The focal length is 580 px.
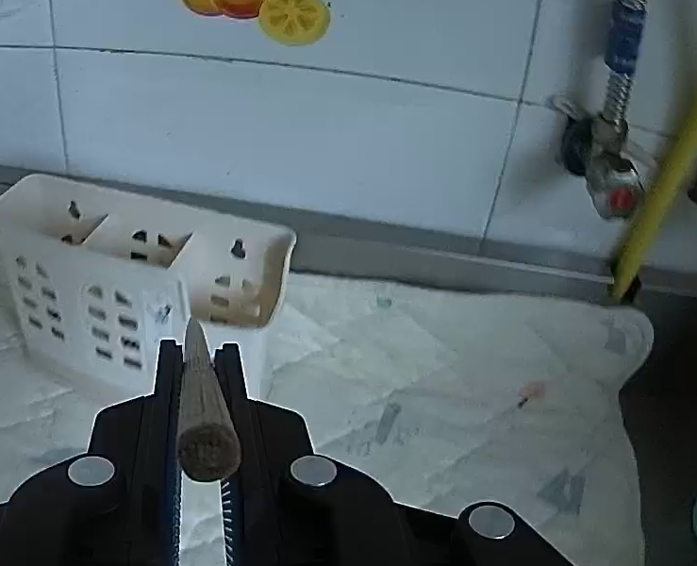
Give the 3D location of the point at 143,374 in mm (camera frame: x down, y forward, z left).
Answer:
(63, 368, 134)

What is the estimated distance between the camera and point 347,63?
35.9cm

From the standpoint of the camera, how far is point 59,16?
341mm

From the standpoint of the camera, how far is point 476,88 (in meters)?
0.36

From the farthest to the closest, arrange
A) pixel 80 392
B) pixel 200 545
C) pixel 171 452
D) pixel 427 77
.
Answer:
pixel 80 392 → pixel 427 77 → pixel 200 545 → pixel 171 452

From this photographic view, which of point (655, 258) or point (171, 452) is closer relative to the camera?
point (171, 452)

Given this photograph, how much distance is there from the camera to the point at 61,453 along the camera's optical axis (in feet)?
1.16

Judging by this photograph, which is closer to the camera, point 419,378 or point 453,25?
point 453,25

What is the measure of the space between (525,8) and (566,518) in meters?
0.34

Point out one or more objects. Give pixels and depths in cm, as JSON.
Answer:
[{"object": "white slotted utensil caddy", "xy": [137, 281], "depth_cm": 31.6}]

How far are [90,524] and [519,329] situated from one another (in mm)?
408

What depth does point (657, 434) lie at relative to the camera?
1.494 feet

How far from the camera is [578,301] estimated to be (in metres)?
0.42

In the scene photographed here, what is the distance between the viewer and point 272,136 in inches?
15.51

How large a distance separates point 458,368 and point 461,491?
10.4cm

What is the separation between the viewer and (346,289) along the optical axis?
42.8 centimetres

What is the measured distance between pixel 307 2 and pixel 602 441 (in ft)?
1.31

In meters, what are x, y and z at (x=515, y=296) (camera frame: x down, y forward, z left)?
(0.012, 0.422, -0.126)
